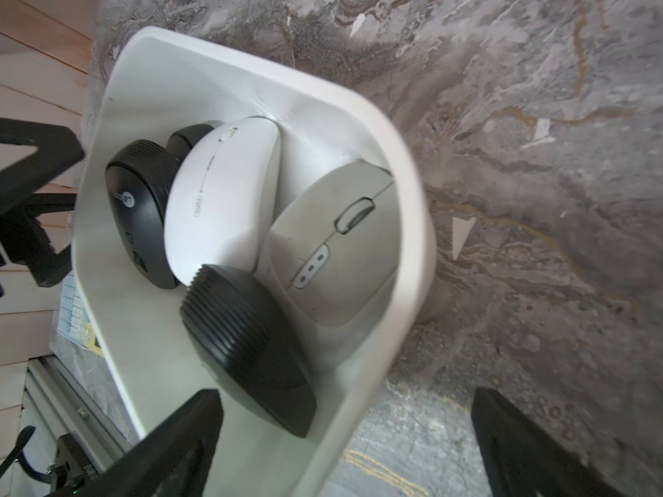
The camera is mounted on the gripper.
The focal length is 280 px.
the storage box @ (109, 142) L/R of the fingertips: left
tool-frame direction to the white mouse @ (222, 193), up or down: up
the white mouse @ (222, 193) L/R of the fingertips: left
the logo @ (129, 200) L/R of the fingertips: left
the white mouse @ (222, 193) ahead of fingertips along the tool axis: 7.0cm
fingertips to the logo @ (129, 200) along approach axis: 9.4cm
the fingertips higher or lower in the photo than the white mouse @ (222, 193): lower
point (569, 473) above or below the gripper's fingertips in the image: below
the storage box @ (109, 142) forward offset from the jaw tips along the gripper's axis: 13.7cm
